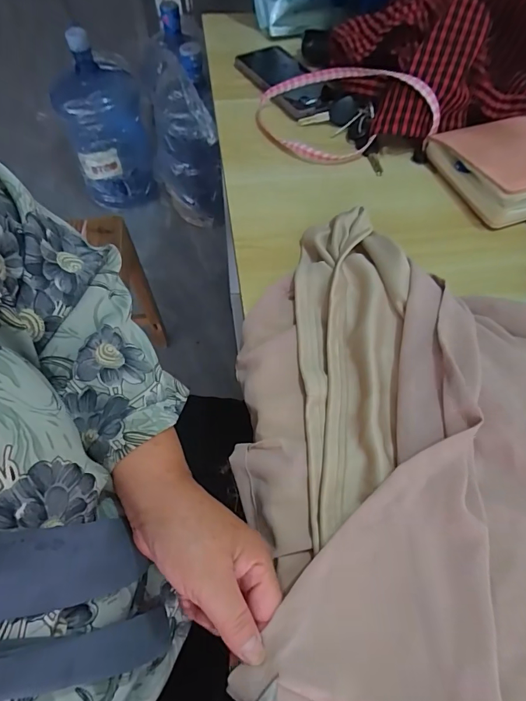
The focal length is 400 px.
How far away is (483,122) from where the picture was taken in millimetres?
514

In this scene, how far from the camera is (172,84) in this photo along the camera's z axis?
1186 mm

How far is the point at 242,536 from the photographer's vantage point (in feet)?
0.793

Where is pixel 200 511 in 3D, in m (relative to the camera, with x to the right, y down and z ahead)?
(-0.038, 0.098, 0.239)

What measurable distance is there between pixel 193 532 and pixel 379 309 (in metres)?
0.243

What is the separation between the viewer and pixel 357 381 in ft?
1.113

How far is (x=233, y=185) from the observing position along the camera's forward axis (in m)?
0.501

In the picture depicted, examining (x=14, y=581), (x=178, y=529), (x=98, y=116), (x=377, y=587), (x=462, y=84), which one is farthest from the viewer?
(x=98, y=116)

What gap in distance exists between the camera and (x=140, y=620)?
0.254 m

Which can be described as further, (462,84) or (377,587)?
(462,84)

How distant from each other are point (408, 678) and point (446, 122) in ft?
1.890

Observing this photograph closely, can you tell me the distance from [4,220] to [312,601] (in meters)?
0.298

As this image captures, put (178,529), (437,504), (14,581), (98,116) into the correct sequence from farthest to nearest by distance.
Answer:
(98,116), (437,504), (178,529), (14,581)

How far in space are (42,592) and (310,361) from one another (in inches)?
9.84

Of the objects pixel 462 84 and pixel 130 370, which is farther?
pixel 462 84

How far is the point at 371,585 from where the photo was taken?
257mm

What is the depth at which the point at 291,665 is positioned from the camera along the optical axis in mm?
216

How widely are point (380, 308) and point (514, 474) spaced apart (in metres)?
0.168

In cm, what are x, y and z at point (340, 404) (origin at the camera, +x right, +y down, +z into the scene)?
(6.5, 4.7, 33.5)

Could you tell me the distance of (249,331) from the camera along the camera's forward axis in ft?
1.250

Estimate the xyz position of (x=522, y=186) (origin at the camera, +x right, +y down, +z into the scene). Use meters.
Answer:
(0.270, -0.168, 0.429)

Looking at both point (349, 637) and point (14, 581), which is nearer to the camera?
point (14, 581)

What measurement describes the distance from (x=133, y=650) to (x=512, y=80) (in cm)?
74.3
